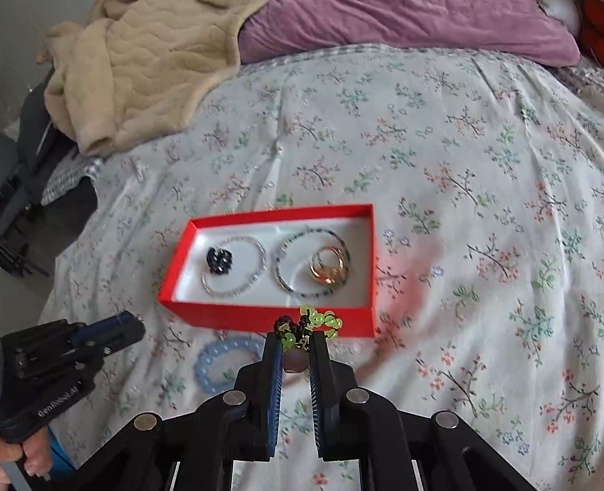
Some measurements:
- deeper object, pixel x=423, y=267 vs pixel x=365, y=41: pixel x=365, y=41
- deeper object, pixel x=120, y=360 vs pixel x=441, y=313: pixel x=120, y=360
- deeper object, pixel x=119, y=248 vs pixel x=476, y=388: pixel x=119, y=248
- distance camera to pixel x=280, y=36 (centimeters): 53
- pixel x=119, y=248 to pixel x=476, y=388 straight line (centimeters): 51
